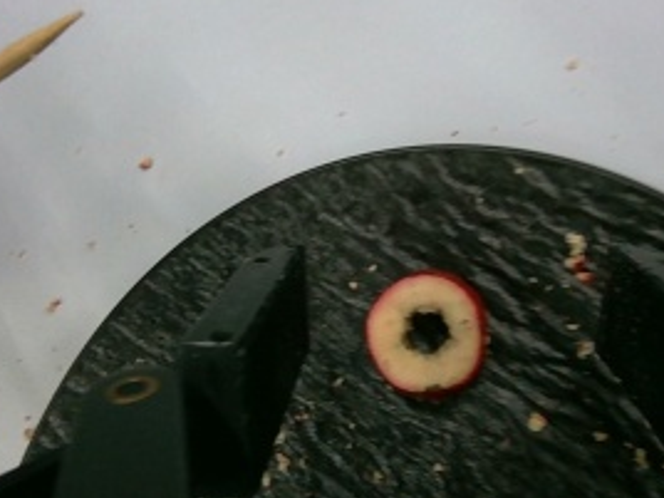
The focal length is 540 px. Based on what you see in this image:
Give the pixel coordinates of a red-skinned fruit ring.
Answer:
[427,333]

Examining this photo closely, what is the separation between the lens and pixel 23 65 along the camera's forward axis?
0.223m

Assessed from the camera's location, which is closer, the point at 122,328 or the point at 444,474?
the point at 444,474

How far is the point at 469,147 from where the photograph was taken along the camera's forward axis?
0.442 feet

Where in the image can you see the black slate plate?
[504,201]

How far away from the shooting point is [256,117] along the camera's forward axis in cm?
18.6

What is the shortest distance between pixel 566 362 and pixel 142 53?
18.2 cm

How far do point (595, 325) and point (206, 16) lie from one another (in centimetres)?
17.3

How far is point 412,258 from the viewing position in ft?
0.462

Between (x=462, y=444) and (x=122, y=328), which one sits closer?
(x=462, y=444)

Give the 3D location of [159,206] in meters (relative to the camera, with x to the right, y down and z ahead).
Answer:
(-0.056, -0.014, 0.187)

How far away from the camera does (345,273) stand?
14.5cm

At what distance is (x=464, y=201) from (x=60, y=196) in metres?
0.142

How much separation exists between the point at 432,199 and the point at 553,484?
0.075m

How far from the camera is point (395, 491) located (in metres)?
0.133

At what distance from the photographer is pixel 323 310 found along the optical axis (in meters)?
0.146

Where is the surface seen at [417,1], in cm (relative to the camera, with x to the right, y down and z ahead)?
(3.0, -8.6, 18.1)

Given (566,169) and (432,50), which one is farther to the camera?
(432,50)

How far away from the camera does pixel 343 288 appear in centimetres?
14.5
